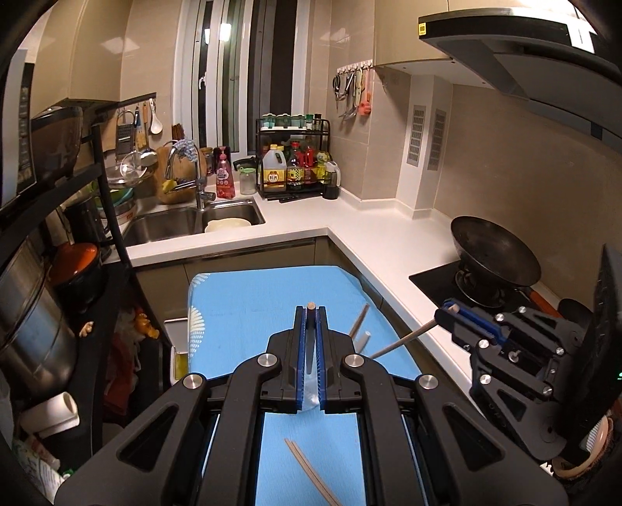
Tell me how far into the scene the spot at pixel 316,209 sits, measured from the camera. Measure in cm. 112.6 cm.
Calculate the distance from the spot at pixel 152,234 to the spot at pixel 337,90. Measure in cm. 125.7 cm.
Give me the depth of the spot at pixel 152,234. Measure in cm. 108.8 cm.
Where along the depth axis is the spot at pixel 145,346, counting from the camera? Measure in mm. 790 mm.
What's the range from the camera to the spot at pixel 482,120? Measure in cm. 70.5 cm.
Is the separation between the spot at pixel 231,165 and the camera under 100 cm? No.
